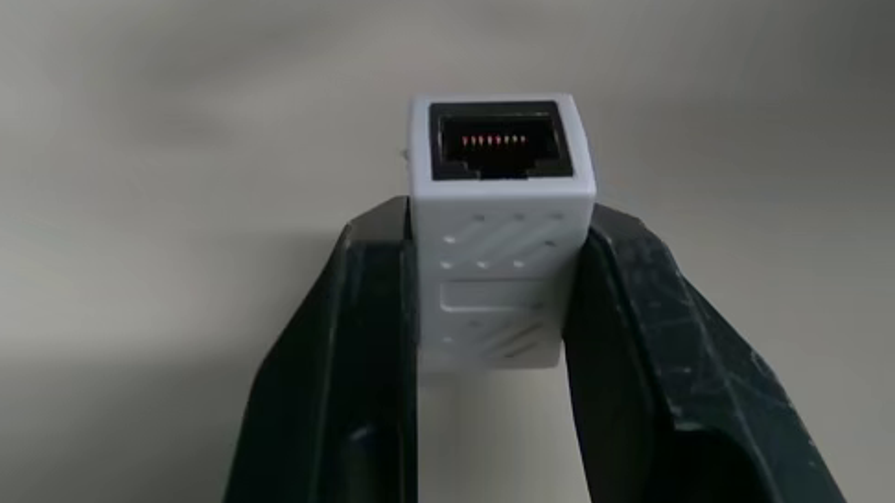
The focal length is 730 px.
- what length is the white coupler at pixel 496,223
(Unit: cm)
- About 3.6 cm.
- Set the gripper width for the white coupler at pixel 496,223: how wide is it (cm)?
- About 2.0 cm.
- If I'm looking through this camera, how far away is the white coupler at pixel 496,223 (cm)?
- About 8.2 cm.
